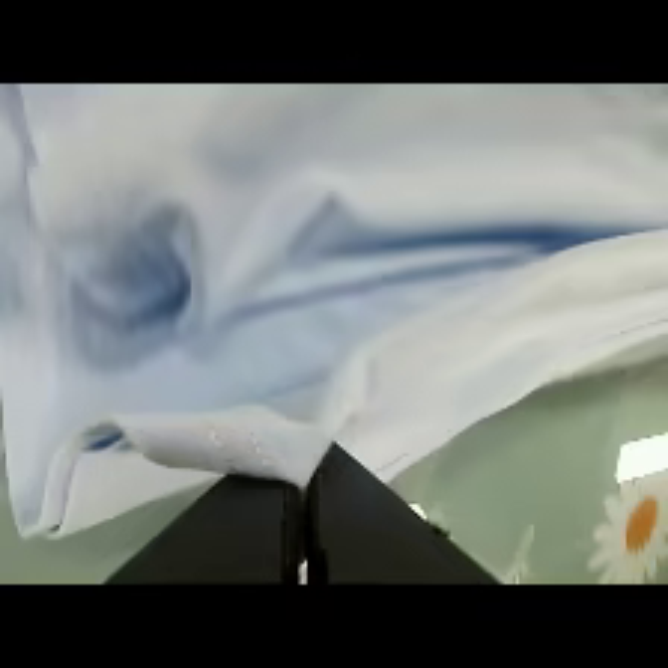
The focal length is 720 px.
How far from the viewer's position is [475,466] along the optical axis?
38.6 centimetres

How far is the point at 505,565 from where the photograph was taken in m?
0.416

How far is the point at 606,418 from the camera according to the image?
1.441 ft

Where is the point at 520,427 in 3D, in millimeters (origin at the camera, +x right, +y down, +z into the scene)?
(116, 46, 398)

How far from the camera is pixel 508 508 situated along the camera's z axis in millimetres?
406

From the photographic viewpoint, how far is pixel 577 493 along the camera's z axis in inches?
17.31

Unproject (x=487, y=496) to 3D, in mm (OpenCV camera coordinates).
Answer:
(97, 83, 395)

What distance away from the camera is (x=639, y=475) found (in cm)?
47.6

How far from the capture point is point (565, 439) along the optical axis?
42.1cm

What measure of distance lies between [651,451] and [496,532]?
14.6 cm

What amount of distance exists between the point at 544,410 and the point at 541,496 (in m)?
0.054

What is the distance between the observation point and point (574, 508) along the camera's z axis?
442mm

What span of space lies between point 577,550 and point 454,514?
0.119 m

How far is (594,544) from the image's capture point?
1.519 feet

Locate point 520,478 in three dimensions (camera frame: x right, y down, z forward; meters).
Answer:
(0.119, 0.076, 0.406)

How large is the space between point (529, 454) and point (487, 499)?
0.120 feet

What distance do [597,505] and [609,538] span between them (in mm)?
33
